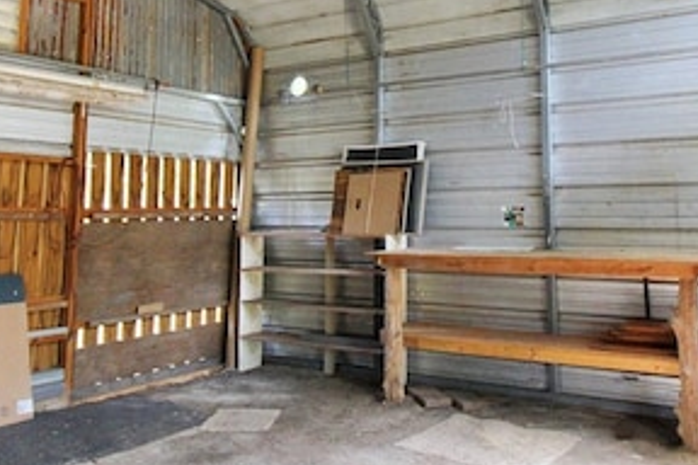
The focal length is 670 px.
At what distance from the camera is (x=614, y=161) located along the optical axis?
5393mm

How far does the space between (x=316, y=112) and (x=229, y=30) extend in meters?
1.39

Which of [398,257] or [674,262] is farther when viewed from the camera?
[398,257]

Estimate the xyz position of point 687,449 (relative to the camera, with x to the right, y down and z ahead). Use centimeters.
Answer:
(221, 138, 446)

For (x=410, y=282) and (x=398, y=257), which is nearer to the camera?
(x=398, y=257)

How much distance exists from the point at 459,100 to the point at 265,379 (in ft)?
10.7

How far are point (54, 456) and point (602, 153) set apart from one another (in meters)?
4.57

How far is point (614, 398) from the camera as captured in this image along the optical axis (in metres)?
5.43

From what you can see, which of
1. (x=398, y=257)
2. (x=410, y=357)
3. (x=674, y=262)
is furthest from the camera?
(x=410, y=357)

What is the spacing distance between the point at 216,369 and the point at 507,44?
432 centimetres

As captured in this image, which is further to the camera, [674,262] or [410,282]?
[410,282]

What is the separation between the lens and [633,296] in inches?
210

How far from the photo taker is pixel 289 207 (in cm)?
740

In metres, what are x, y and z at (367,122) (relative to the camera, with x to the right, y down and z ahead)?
(0.20, -1.16, 6.86)

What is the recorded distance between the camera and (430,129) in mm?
6421

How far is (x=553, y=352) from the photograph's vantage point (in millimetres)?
4836

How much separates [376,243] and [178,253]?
1.95 metres

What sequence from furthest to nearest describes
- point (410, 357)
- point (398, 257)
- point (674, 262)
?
1. point (410, 357)
2. point (398, 257)
3. point (674, 262)

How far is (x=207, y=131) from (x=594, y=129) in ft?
13.0

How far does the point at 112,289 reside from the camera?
20.7 ft

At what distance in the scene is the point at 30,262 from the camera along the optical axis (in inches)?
228

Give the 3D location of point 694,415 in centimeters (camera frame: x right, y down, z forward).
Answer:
(225, 116, 442)

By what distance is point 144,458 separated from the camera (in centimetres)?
462
